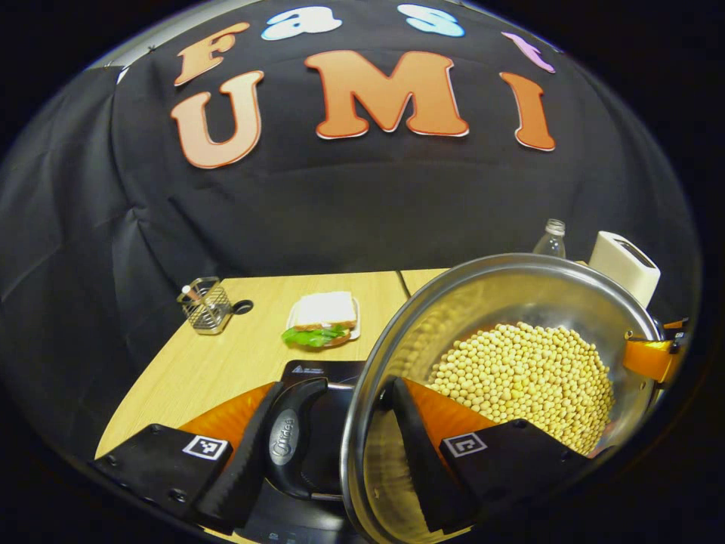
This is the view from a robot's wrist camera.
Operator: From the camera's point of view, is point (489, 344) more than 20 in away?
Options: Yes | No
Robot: No
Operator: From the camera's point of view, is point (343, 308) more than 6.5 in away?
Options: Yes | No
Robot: Yes
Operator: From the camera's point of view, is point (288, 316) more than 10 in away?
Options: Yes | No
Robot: Yes
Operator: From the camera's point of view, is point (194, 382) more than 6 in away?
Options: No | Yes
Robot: Yes
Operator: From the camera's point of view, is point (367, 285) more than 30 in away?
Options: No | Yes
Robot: No
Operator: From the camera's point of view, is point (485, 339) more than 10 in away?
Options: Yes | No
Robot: No
